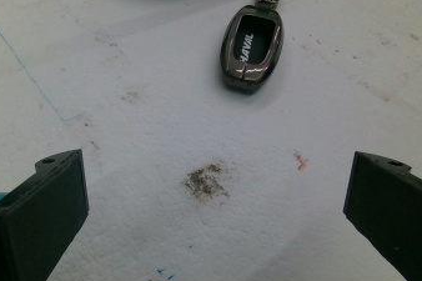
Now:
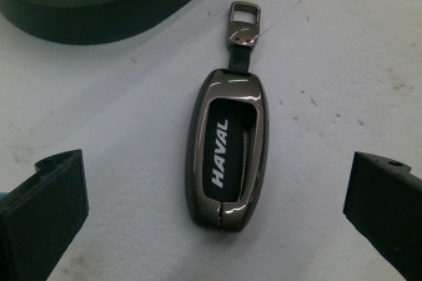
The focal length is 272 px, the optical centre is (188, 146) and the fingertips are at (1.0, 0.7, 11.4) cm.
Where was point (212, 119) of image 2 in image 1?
[242, 30]
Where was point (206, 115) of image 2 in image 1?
[239, 23]
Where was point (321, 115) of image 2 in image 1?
[324, 49]
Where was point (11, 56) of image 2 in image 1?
out of view
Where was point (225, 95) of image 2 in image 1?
[252, 14]
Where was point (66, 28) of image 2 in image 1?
out of view
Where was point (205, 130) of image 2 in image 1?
[237, 29]
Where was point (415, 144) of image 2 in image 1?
[397, 73]
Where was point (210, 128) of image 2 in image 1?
[240, 34]
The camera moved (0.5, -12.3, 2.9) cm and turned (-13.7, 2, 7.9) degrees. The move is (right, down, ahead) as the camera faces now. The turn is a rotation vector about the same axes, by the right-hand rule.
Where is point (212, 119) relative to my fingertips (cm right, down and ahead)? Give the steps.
Match in image 1: (242, 30)
Lens distortion: small
Corrected for the turn = (242, 30) rotated by (13.7, -2, -7.9) degrees = (216, -63)
Shift in y = -63 - 119 = -182 px
Pixels from centre = -63 - 146 = -209 px
Depth = (focal length * move down - pixels from centre * move ahead) / shift = (272 * (-12.3) - (-209) * 2.9) / (-182) = (-3345.6 - (-606.1)) / (-182) = -2739.5 / (-182) = 15.1 cm
Right of the camera = (x - centre x) * depth / focal length = (212 - 188) * 15.1 / 272 = 1.3 cm
Down from the camera = (y - centre y) * depth / focal length = (119 - 146) * 15.1 / 272 = -1.5 cm
From the fingertips = (right, down, depth) - fingertips = (1.3, -1.5, 15.1) - (1.0, 0.7, 11.4) = (0.3, -2.2, 3.7) cm
Between the fingers? no
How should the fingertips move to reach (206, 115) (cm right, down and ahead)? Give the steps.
Match in image 1: (239, 23)
Lens distortion: small
Corrected for the turn = (239, 23) rotated by (13.7, -2, -7.9) degrees = (212, -72)
Shift in y = -72 - 115 = -187 px
Pixels from centre = -72 - 146 = -218 px
Depth = (focal length * move down - pixels from centre * move ahead) / shift = (272 * (-12.3) - (-218) * 2.9) / (-187) = (-3345.6 - (-632.2)) / (-187) = -2713.4 / (-187) = 14.5 cm
Right of the camera = (x - centre x) * depth / focal length = (206 - 188) * 14.5 / 272 = 1.0 cm
Down from the camera = (y - centre y) * depth / focal length = (115 - 146) * 14.5 / 272 = -1.7 cm
From the fingertips = (right, down, depth) - fingertips = (1.0, -1.7, 14.5) - (1.0, 0.7, 11.4) = (0.0, -2.4, 3.1) cm
Between the fingers? no
